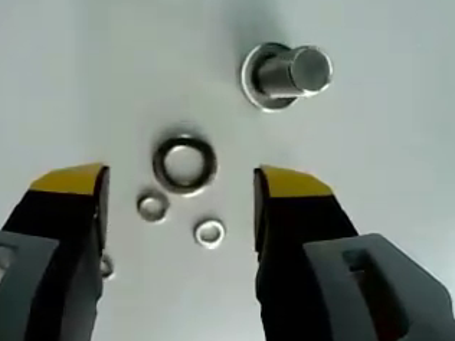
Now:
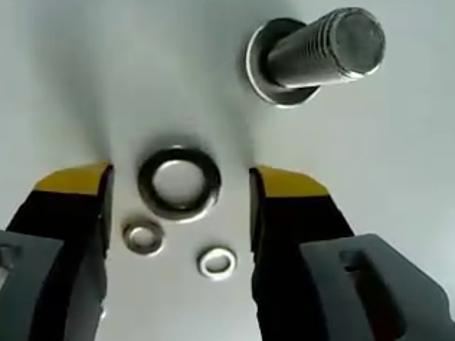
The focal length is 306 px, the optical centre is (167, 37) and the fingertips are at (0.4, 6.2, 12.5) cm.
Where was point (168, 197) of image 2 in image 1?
[174, 174]
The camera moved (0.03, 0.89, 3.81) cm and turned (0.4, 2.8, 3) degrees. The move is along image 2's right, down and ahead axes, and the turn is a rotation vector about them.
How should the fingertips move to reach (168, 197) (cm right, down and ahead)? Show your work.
Match in image 1: (174, 174)
Lens distortion: too large to triangulate
Depth by eye: about 12.0 cm
Right of the camera: about 0.0 cm
Down from the camera: about 6.9 cm
From the fingertips = (right, down, depth) - fingertips = (0.0, 6.9, 12.0) - (0.4, 6.2, 12.5) = (-0.4, 0.7, -0.5) cm
Between the fingers? yes
